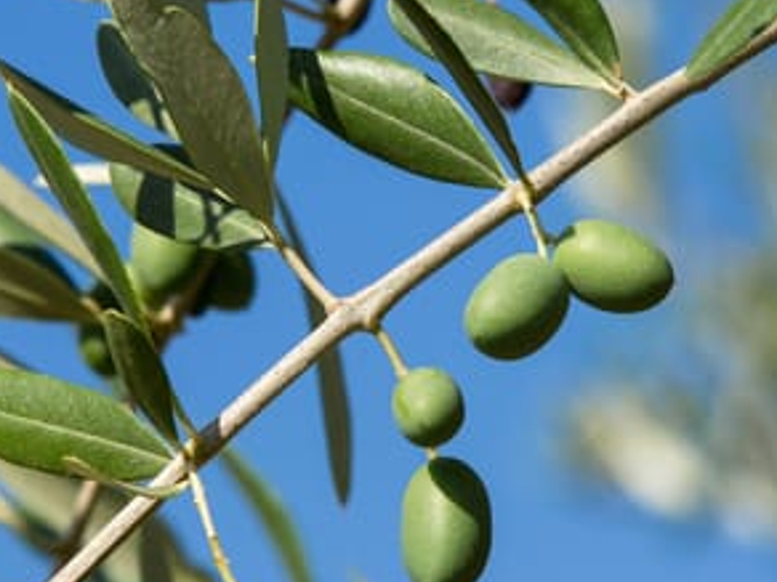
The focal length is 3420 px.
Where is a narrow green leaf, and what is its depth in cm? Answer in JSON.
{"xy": [328, 381], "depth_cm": 57.9}
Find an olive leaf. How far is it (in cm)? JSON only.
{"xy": [43, 421], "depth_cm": 49.6}
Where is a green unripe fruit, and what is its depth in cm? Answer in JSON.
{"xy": [445, 527], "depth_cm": 50.4}
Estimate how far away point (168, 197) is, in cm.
53.4
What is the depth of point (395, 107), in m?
0.521
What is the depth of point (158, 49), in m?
0.480
